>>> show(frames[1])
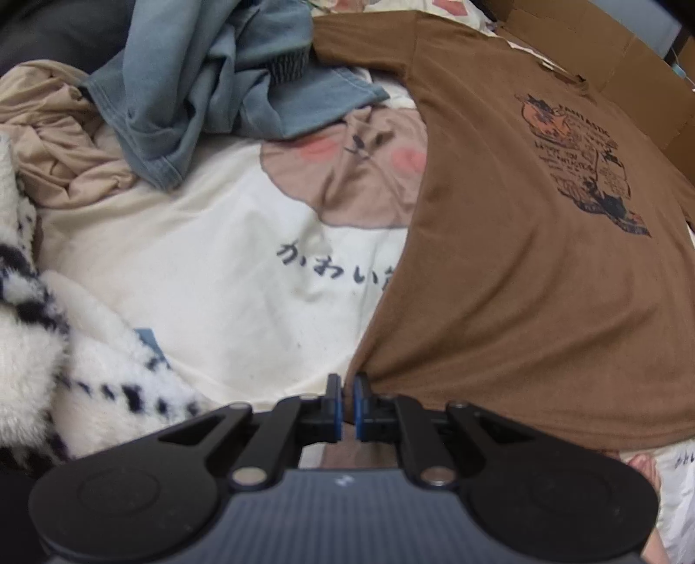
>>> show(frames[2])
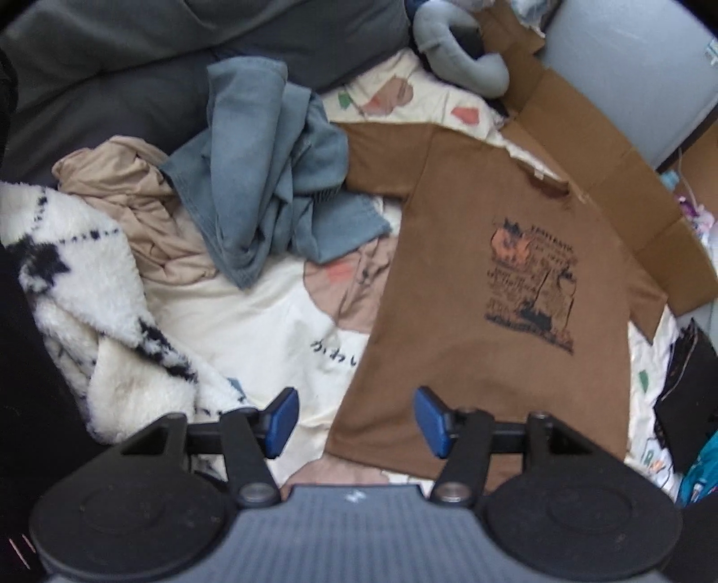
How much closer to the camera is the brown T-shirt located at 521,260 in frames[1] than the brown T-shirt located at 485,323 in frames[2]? 10.1 inches
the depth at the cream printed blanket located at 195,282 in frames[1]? 8.0 inches
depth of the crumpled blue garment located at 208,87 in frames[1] 8.5 inches
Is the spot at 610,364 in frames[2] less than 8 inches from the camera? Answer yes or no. No
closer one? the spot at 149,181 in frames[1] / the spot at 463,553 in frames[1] The spot at 463,553 in frames[1]
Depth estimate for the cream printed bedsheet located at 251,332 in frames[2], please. 16.0 inches
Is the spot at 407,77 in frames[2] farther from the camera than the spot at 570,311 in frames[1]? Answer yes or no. Yes
